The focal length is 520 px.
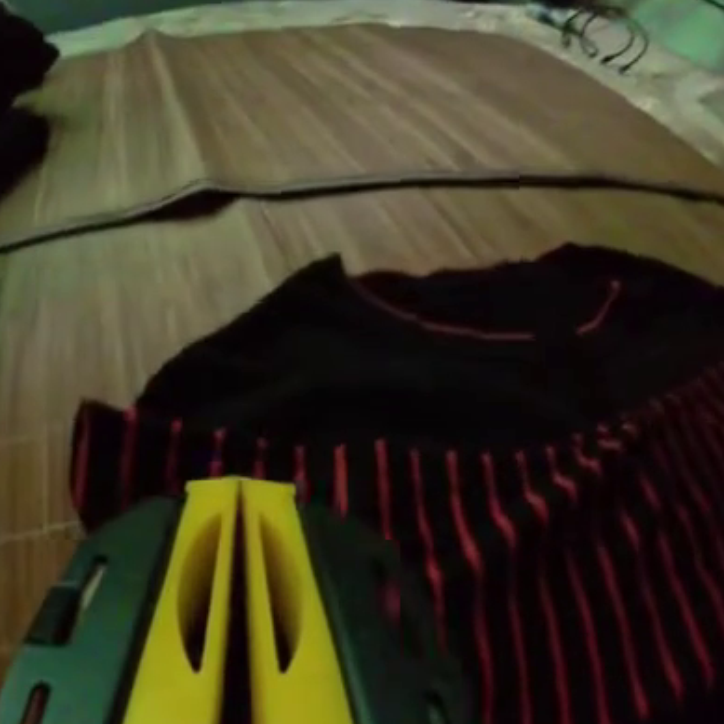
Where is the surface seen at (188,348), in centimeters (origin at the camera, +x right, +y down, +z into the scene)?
(-9.9, -1.0, 29.5)

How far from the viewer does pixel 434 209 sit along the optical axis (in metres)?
0.462

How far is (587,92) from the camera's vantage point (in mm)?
848

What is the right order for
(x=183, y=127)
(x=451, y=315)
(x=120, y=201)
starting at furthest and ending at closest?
(x=183, y=127) > (x=120, y=201) > (x=451, y=315)

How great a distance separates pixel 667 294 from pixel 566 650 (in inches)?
12.72

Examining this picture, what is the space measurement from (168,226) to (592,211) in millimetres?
404

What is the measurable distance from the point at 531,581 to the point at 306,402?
5.76 inches

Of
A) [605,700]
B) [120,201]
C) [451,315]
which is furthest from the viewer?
[120,201]

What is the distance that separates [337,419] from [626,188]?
49.9cm

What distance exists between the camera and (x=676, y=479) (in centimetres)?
29.0

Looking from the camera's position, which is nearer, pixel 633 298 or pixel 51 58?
pixel 633 298

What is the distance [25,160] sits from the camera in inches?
18.74

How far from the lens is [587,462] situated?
286mm

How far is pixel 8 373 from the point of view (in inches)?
11.28

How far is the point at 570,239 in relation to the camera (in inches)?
18.50

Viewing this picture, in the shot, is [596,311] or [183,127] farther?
[183,127]

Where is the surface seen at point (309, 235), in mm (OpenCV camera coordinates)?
(-38, -99, 411)

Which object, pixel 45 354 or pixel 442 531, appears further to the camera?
pixel 45 354

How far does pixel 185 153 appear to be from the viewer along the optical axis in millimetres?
471

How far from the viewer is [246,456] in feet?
0.810

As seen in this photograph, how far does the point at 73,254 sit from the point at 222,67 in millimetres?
489

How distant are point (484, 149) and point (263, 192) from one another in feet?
0.864

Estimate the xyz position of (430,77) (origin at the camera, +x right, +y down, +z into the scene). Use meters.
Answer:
(0.118, -0.421, 0.745)
